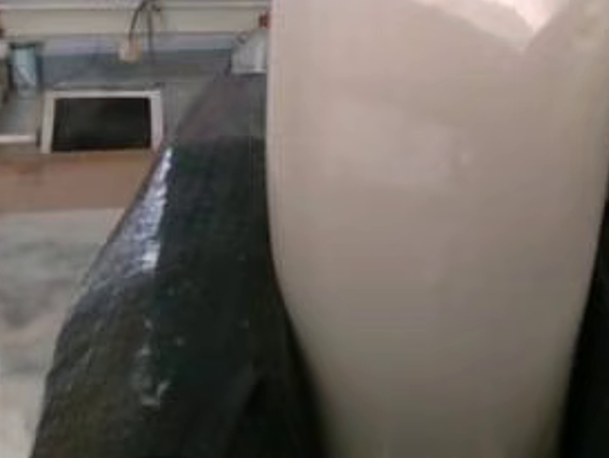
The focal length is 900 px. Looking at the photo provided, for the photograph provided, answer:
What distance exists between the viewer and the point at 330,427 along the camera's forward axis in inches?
2.68

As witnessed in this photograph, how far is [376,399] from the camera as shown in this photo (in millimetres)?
65

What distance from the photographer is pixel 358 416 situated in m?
0.07

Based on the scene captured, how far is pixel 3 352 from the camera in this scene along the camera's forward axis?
1297mm

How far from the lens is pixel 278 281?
66mm

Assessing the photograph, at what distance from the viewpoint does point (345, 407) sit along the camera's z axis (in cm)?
6.7

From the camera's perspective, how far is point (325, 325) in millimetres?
64
